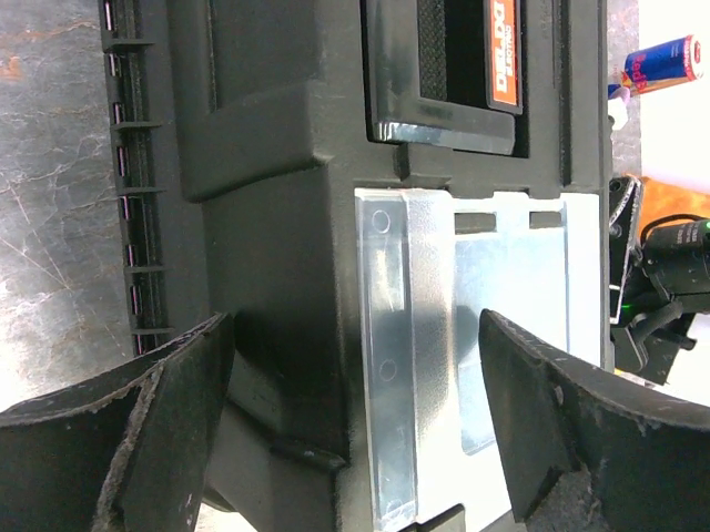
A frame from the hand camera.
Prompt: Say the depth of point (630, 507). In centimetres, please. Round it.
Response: Roughly 7 cm.

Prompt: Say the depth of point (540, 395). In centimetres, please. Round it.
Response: Roughly 10 cm.

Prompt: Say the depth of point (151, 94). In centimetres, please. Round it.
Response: Roughly 16 cm.

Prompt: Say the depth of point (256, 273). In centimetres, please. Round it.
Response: Roughly 14 cm.

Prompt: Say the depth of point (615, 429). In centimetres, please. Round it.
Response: Roughly 7 cm.

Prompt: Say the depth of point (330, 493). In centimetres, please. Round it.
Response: Roughly 12 cm.

